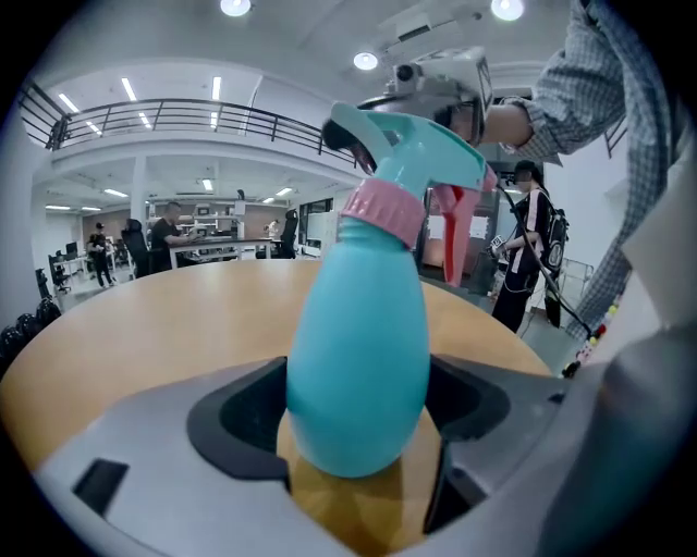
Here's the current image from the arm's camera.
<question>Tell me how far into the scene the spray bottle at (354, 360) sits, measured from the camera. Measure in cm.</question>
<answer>About 5 centimetres.</answer>
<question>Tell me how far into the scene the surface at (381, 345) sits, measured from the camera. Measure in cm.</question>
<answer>About 5 centimetres.</answer>
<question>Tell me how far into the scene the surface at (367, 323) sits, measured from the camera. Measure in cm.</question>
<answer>About 6 centimetres.</answer>
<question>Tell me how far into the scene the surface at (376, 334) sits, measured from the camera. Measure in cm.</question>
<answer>About 5 centimetres.</answer>
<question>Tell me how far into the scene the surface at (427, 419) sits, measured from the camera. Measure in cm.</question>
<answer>About 11 centimetres.</answer>
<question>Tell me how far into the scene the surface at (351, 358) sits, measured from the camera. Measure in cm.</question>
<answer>About 5 centimetres.</answer>
